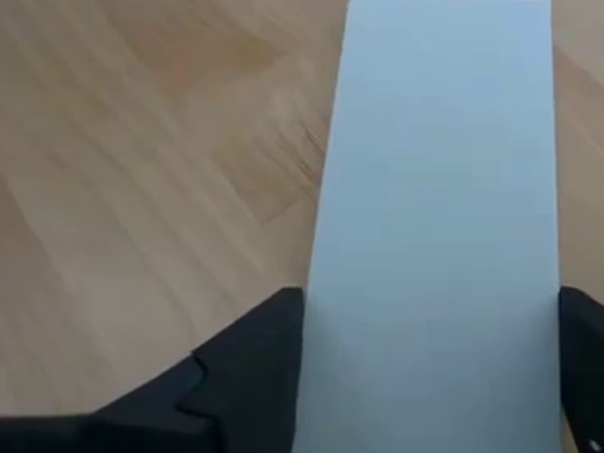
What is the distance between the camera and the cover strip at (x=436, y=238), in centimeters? 11 cm.
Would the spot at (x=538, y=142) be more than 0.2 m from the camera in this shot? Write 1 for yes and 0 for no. 0
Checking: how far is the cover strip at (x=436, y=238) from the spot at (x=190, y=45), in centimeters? 7 cm.
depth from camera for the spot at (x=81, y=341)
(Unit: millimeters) 112 mm.
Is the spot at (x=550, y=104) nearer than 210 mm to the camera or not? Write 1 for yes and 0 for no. 1
